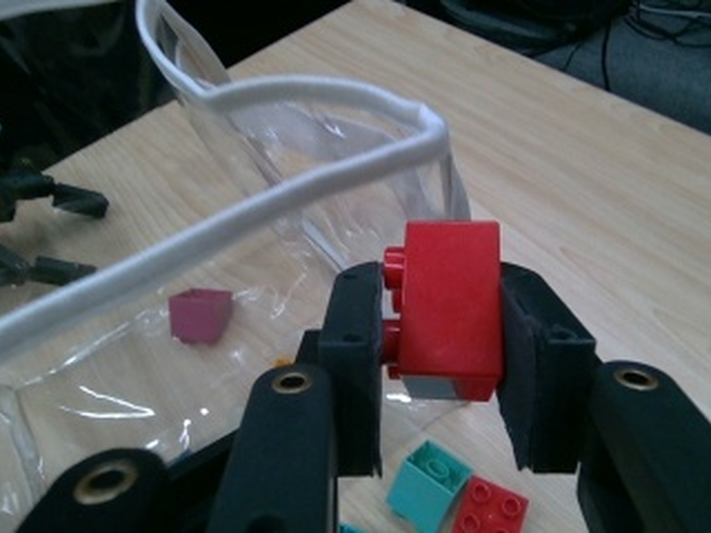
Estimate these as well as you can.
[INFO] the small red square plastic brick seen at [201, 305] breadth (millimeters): 39
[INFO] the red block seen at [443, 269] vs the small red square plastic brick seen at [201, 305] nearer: red block
